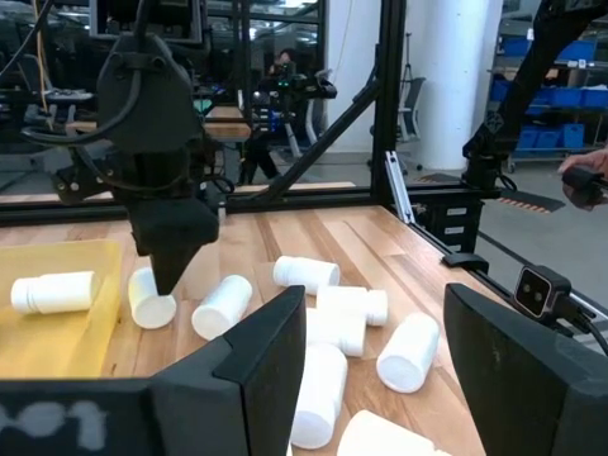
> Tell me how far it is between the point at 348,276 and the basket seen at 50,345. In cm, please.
Best guess: 32.2 cm.
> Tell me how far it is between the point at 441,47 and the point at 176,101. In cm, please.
Best guess: 362.0 cm.
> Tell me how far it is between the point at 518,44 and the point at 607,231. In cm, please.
Best guess: 187.1 cm.
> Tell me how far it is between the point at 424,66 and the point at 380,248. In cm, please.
Best guess: 334.9 cm.
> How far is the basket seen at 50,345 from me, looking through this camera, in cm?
It's about 39.8 cm away.
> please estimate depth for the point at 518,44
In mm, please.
Its depth is about 3507 mm.
